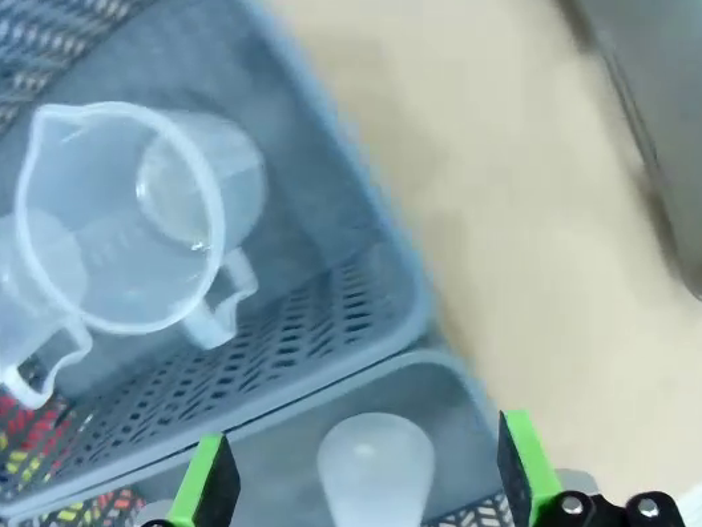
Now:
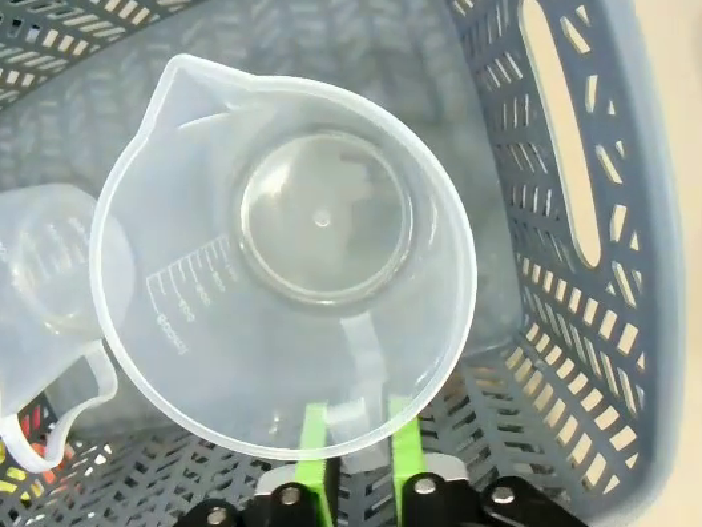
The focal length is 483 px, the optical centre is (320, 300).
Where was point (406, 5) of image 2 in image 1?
[220, 12]
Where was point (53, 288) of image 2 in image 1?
[24, 274]
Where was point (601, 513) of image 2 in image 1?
[388, 329]
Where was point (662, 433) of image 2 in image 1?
[402, 253]
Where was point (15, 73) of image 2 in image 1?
out of view
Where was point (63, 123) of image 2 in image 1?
[15, 167]
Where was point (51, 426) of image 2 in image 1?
[58, 397]
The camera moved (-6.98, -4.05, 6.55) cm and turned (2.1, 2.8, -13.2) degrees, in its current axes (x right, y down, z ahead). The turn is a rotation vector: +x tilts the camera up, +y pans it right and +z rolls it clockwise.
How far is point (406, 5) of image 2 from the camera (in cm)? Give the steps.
In image 1: (220, 12)
Lens distortion: too large to triangulate
Depth ≈ 18.5 cm
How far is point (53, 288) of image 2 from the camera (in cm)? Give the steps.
In image 1: (24, 274)
Lens distortion: too large to triangulate
Depth ≈ 16.6 cm
